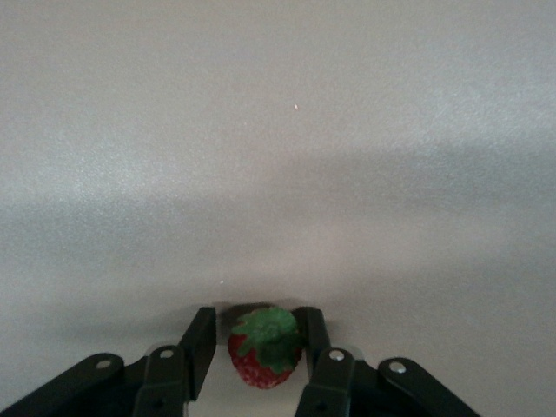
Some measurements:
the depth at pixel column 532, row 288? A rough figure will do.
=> 148 mm
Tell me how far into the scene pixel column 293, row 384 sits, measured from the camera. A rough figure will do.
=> 159 mm
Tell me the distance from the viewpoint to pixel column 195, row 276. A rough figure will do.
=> 157 mm
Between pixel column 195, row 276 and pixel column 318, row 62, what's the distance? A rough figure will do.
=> 111 mm
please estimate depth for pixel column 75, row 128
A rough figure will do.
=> 154 mm
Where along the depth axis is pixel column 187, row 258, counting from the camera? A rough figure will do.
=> 157 mm
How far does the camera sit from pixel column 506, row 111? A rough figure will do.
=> 142 mm
